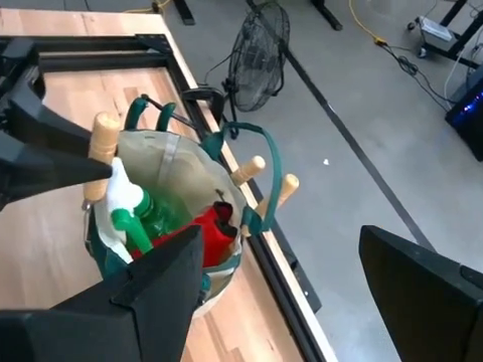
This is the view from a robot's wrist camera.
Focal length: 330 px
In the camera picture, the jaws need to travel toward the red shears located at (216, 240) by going down.
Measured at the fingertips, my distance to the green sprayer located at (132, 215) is 21 centimeters.
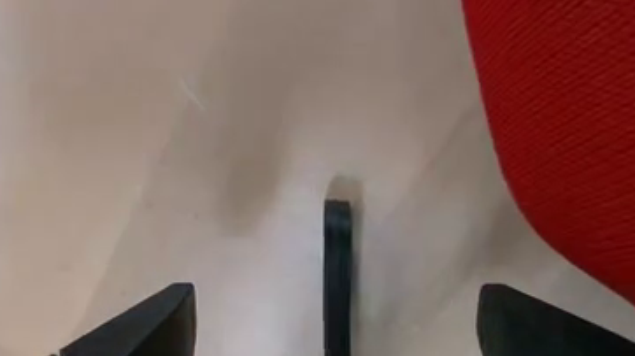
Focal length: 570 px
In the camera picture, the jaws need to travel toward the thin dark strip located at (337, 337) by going down.
